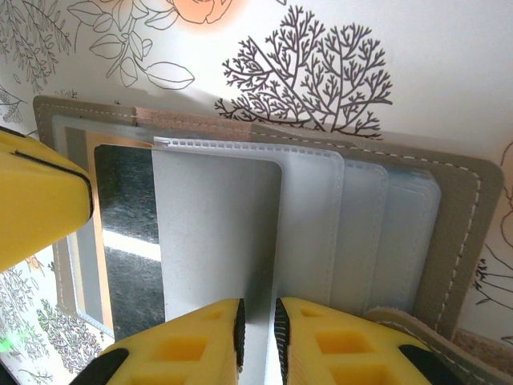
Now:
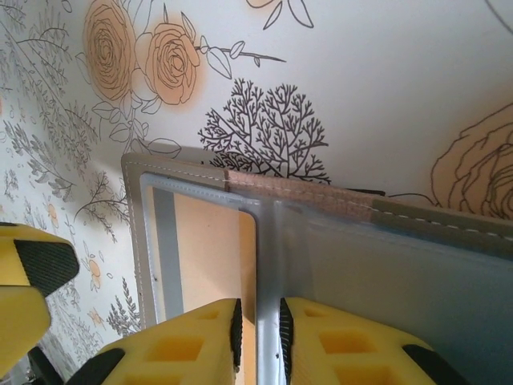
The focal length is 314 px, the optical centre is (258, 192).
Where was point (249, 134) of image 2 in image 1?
[293, 76]
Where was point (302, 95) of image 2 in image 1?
[375, 41]
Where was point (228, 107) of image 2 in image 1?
[272, 39]
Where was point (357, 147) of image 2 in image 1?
[427, 112]
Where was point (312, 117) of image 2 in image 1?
[380, 69]
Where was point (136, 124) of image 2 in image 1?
[134, 39]
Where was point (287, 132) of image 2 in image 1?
[344, 81]
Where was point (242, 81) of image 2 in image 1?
[299, 10]
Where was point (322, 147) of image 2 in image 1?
[384, 105]
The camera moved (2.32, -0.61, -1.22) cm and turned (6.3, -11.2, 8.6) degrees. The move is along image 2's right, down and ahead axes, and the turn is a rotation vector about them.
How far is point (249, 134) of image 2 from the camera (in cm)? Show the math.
Same point in image 1: (293, 76)
Lens distortion: small
Corrected for the turn = (293, 76) rotated by (-6.3, 11.2, -8.6) degrees = (339, 102)
Disparity in x = 339 - 249 = 90 px
Pixels from centre = 339 - 258 = 81 px
Depth = (focal length · move right - pixels from centre · move ahead) / disparity = (314 · 2.32 - 81 · (-1.22)) / 90 = (728.48 - (-98.82)) / 90 = 827.3 / 90 = 9.2 cm
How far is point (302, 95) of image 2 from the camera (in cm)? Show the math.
Same point in image 1: (375, 41)
Lens distortion: small
Corrected for the turn = (375, 41) rotated by (-6.3, 11.2, -8.6) degrees = (419, 50)
Disparity in x = 419 - 302 = 117 px
Pixels from centre = 419 - 258 = 161 px
Depth = (focal length · move right - pixels from centre · move ahead) / disparity = (314 · 2.32 - 161 · (-1.22)) / 117 = (728.48 - (-196.42)) / 117 = 924.9 / 117 = 7.9 cm
